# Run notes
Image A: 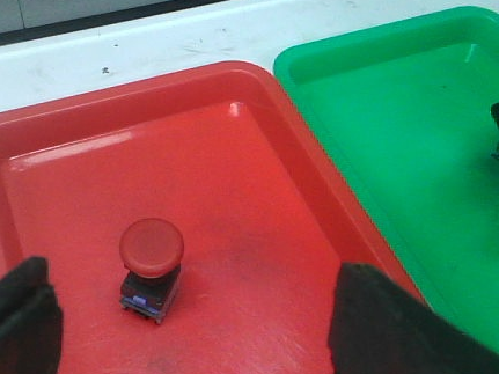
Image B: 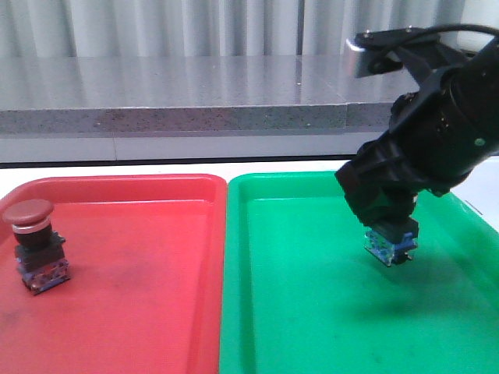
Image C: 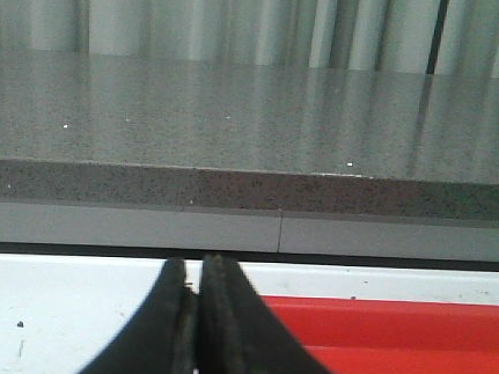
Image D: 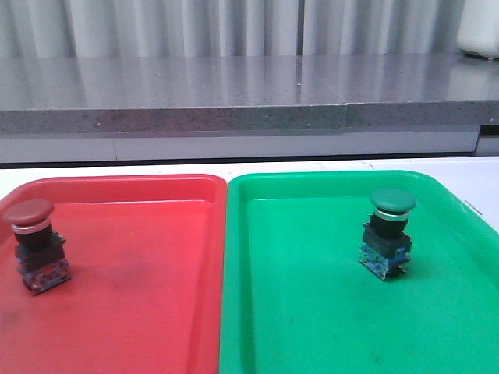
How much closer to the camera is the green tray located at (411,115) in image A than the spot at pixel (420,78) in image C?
520 mm
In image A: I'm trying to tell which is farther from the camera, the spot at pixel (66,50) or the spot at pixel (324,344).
the spot at pixel (66,50)
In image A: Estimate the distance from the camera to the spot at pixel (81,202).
425 mm
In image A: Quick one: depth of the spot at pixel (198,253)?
414 mm
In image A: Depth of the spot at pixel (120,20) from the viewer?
568 mm
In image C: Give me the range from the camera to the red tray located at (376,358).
435 mm
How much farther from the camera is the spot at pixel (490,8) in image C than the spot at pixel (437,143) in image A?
558 mm
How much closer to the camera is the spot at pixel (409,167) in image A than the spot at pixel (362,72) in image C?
574 mm
